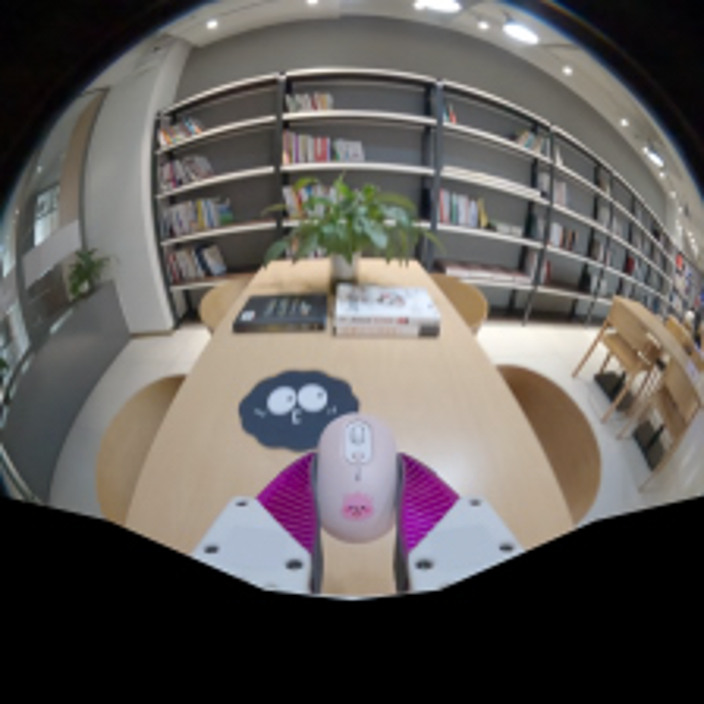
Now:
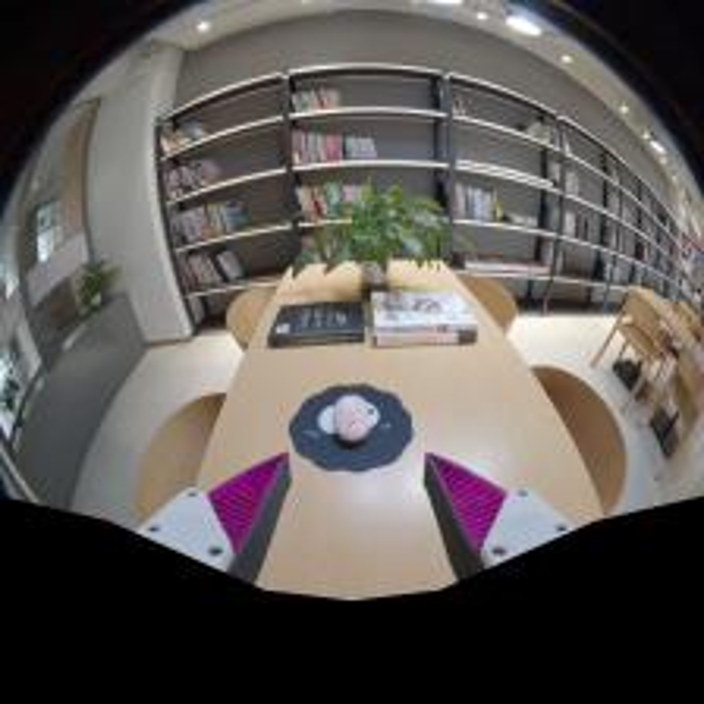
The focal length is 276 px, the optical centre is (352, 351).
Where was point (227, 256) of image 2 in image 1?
[212, 251]
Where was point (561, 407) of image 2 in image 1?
[529, 407]
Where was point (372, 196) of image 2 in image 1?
[345, 192]
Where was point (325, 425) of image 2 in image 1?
[273, 406]
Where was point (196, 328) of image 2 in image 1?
[177, 321]
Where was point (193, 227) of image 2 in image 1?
[181, 221]
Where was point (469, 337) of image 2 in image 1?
[432, 331]
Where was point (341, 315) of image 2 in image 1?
[305, 306]
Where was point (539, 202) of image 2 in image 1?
[525, 212]
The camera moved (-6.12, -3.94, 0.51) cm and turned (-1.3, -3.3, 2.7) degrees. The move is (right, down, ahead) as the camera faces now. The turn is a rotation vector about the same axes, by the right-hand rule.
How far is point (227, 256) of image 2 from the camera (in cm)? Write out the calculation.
Same point in image 1: (212, 251)
Lens distortion: too large to triangulate
Depth by eye ≈ 204.0 cm
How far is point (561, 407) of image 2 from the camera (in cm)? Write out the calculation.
Same point in image 1: (529, 407)
Lens distortion: too large to triangulate
Depth by eye ≈ 57.4 cm
